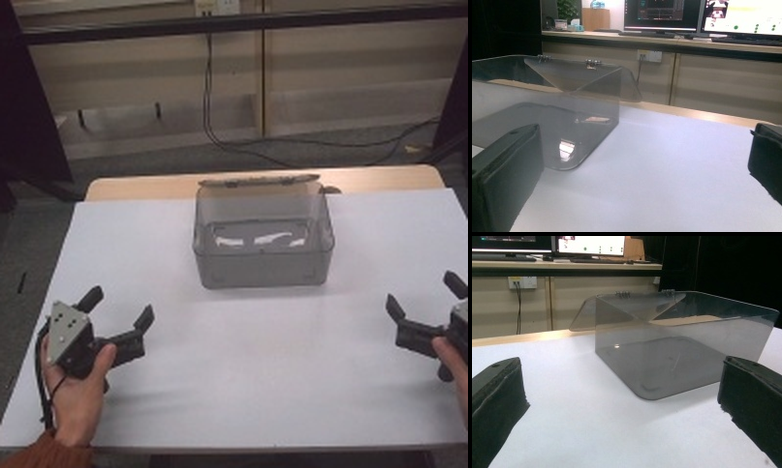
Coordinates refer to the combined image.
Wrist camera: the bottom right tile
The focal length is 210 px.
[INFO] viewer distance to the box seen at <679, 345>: 23.6 cm
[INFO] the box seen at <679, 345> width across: 25.8 cm
